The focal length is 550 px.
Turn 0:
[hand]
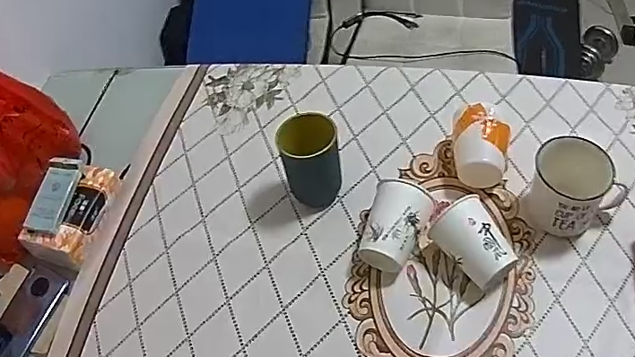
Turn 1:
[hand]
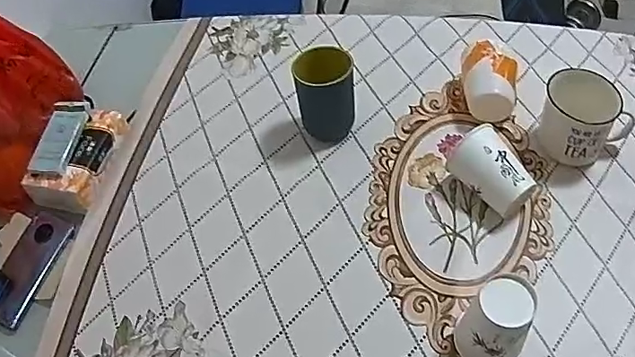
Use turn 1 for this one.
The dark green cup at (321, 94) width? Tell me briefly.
The dark green cup at (321, 94) is roughly 67 millimeters across.
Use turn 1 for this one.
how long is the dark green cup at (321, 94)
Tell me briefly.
The real-world length of the dark green cup at (321, 94) comes to approximately 124 millimeters.
